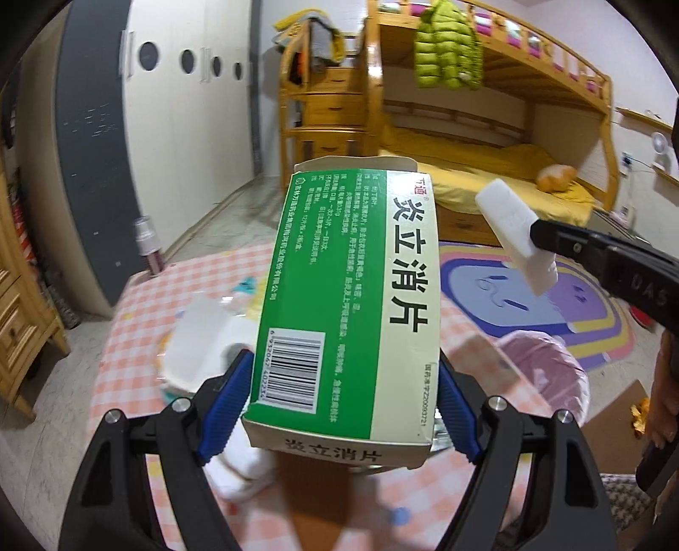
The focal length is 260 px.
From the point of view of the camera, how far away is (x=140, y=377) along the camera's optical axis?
20.1cm

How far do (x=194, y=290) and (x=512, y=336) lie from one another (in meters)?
0.571

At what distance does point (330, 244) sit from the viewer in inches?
4.65

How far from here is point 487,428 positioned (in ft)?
0.203

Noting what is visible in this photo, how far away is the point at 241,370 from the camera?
0.309 ft

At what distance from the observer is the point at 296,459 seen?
15.8 cm

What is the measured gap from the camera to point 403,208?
12.2cm

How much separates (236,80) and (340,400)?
2.334 meters

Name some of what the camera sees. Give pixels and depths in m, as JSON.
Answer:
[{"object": "pink-lined trash bin", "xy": [548, 368], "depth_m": 0.427}, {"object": "pink checked tablecloth", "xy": [140, 335], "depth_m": 0.248}, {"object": "spray bottle", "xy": [149, 245], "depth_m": 0.321}]

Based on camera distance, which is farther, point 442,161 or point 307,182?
point 442,161

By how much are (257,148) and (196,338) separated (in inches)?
101.52

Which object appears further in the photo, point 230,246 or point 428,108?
point 428,108

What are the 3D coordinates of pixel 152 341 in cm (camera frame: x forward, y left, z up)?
(24.0, 21.5, -6.3)

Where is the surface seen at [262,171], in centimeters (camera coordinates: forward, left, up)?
(245.1, 79.6, 119.3)

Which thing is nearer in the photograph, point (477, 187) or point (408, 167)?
point (408, 167)

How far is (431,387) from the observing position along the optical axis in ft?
0.294

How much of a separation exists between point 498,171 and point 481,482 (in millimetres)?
2466

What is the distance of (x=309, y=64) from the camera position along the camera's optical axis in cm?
145.3
